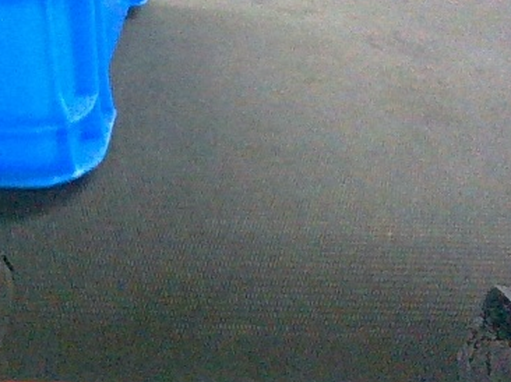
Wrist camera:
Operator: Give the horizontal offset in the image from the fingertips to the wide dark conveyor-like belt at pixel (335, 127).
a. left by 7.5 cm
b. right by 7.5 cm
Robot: b. right by 7.5 cm
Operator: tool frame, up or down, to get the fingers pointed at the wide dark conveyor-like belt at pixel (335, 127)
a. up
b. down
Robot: b. down
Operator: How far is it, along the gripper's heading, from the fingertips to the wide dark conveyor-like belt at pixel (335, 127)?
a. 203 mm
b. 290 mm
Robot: a. 203 mm
